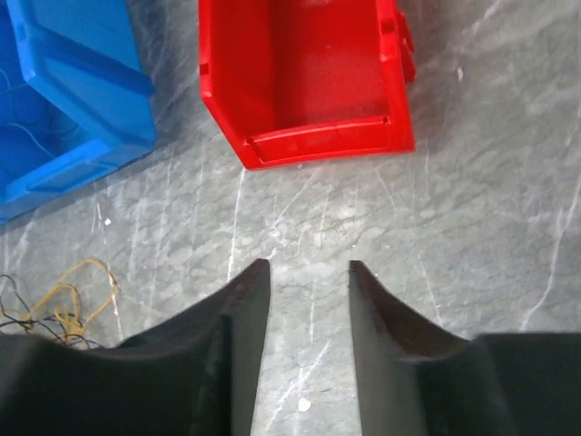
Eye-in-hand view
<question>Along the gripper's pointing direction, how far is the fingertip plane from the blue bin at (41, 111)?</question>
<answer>Along the gripper's pointing direction, the blue bin at (41, 111) lies ahead of the fingertips by 0.249 metres.</answer>
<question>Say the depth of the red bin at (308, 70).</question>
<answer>The z-distance from the camera to the red bin at (308, 70) is 0.298 metres.</answer>
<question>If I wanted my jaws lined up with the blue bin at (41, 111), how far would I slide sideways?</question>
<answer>The TCP must translate sideways to align with the blue bin at (41, 111), by 0.276 metres to the left.</answer>
